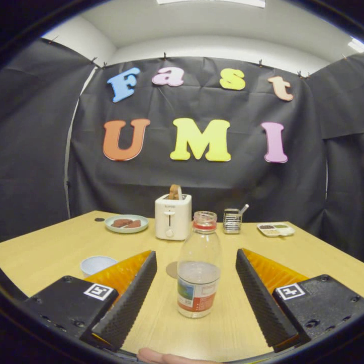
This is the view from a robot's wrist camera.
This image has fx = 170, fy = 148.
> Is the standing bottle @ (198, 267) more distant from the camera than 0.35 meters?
no
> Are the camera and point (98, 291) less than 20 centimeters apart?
yes
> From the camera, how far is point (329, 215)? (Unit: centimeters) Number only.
74.2
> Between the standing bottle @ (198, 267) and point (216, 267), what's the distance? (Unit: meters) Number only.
0.024
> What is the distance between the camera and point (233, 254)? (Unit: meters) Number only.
0.436
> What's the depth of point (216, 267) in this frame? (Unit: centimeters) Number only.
17.7
